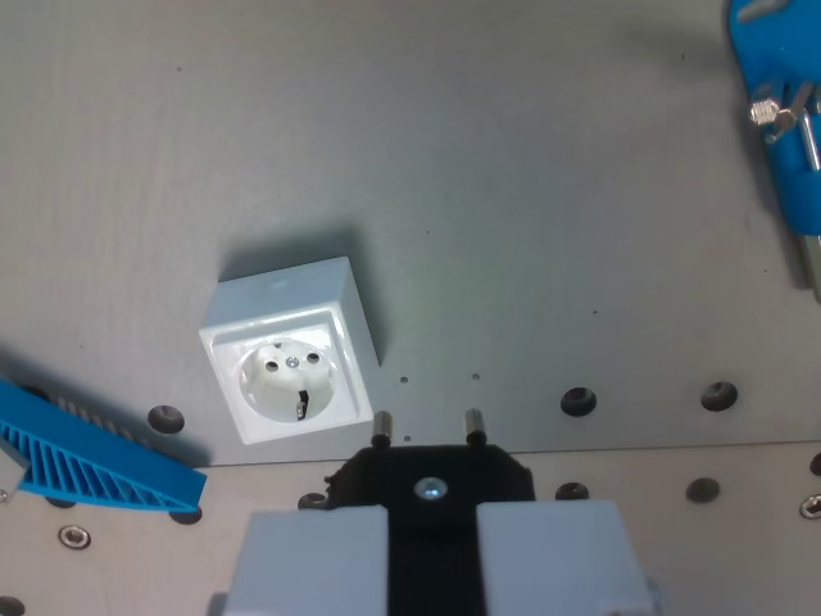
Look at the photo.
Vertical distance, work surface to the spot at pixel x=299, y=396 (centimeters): 4
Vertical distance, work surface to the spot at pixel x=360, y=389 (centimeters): 5
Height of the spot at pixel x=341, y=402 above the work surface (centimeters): 5
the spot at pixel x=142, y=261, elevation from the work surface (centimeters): 0
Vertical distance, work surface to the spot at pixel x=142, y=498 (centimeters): 3
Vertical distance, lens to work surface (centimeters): 33
